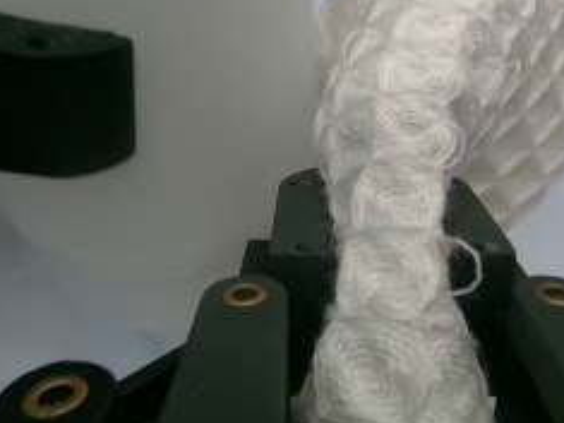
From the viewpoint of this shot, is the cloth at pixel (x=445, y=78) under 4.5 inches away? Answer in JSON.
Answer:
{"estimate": true}
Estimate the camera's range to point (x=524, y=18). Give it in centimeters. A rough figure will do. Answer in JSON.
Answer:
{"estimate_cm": 10}
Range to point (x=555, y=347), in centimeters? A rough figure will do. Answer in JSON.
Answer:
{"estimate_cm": 6}
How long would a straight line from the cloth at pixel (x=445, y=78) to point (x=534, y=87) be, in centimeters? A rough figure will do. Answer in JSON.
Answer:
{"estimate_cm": 5}
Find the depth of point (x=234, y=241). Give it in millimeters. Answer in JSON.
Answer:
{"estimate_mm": 160}
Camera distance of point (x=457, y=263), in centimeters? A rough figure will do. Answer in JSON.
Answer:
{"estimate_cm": 8}
